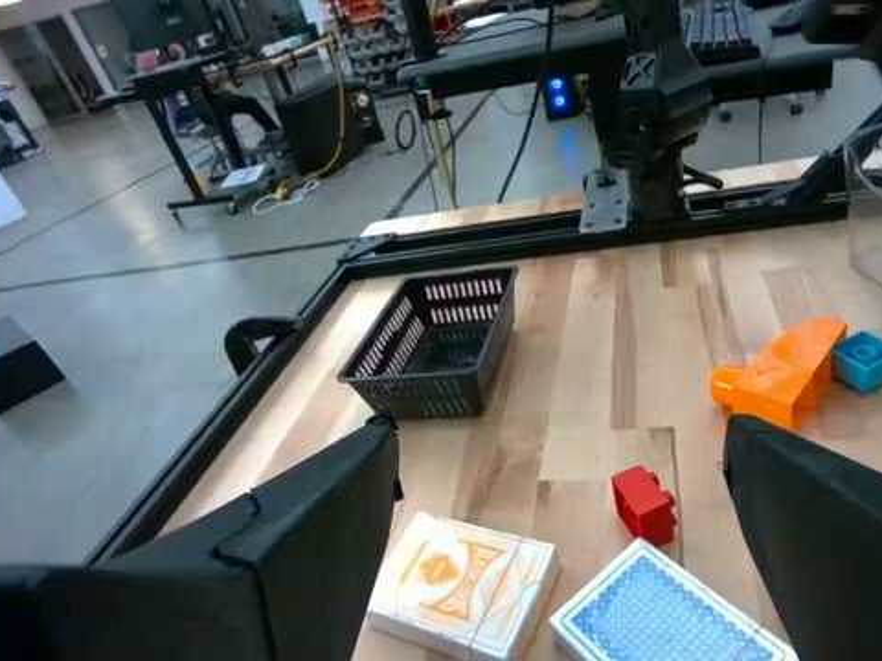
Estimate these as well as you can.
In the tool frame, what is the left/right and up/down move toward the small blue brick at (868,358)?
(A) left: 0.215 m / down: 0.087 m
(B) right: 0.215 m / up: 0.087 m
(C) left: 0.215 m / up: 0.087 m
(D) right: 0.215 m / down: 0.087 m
D

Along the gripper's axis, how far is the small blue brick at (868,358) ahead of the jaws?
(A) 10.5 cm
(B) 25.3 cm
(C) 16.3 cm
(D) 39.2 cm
B

